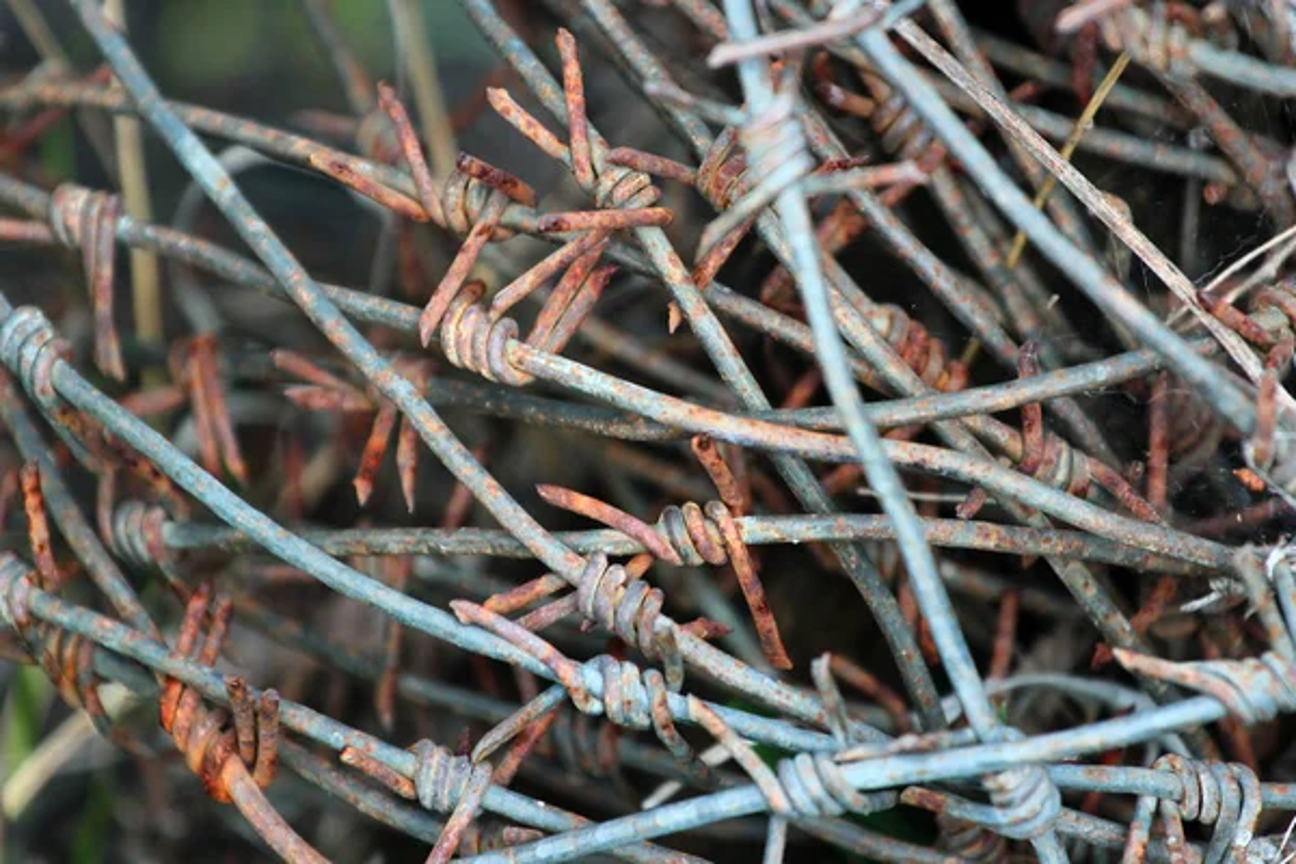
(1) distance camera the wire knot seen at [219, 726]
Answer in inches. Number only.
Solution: 8.9
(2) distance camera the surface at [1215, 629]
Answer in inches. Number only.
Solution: 9.5
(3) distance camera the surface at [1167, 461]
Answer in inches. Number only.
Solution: 9.3
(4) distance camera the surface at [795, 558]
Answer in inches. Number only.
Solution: 11.0
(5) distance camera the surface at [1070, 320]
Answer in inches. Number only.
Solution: 9.6
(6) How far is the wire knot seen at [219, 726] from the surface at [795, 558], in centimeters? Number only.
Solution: 8.7
